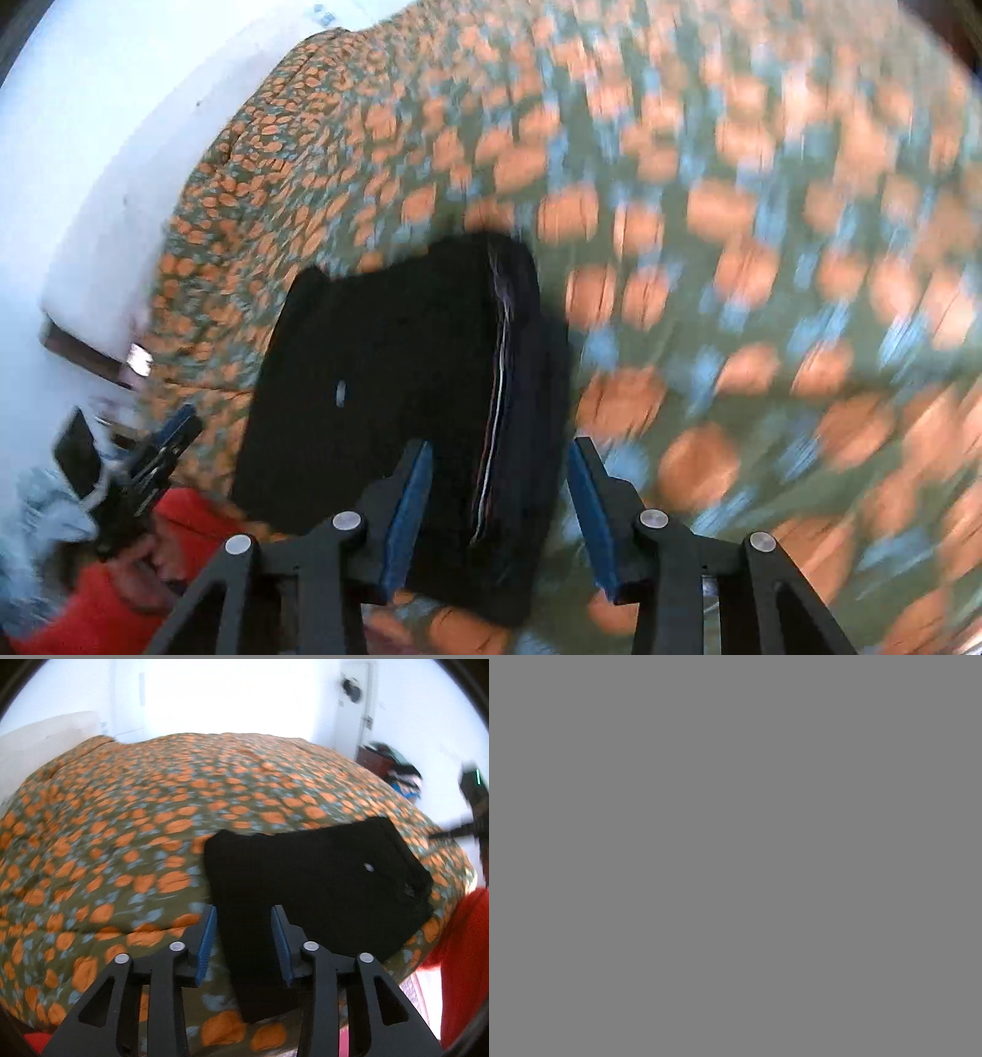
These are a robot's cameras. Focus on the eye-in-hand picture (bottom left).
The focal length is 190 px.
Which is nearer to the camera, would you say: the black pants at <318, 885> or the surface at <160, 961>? surface at <160, 961>
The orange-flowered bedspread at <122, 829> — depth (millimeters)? 345
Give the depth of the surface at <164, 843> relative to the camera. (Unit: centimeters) 30.3
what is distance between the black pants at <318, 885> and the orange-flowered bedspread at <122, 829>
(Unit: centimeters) 38.5
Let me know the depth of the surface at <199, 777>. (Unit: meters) 0.533
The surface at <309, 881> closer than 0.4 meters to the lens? yes
